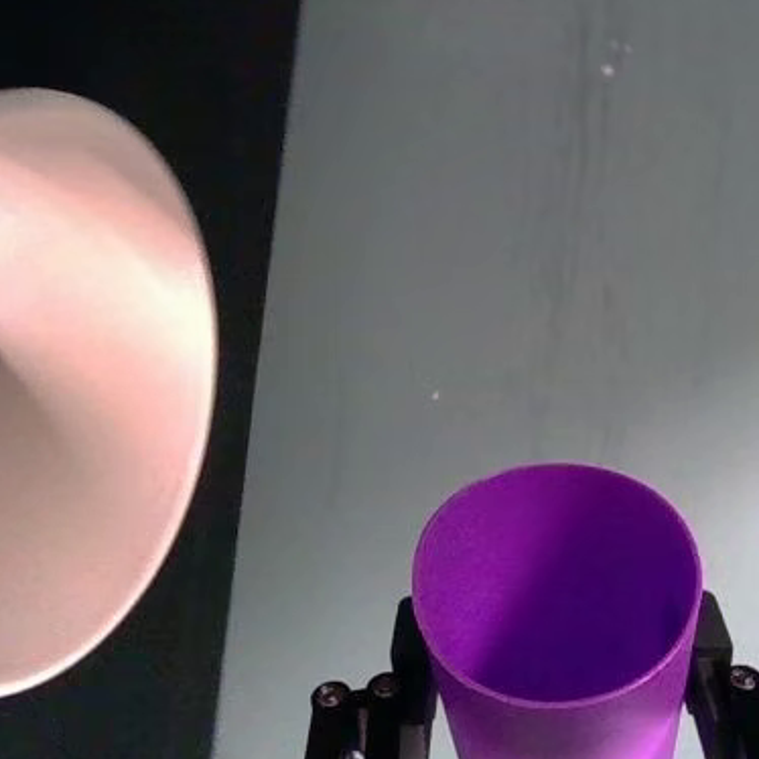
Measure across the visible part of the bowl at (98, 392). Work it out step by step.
Physical size ≈ 12.9 cm
Opposite edges: (35, 90), (35, 682)
Size in the image = 682 - 90 = 592 px
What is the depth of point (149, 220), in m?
0.221
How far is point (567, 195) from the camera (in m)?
0.750
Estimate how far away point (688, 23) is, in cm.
75.9
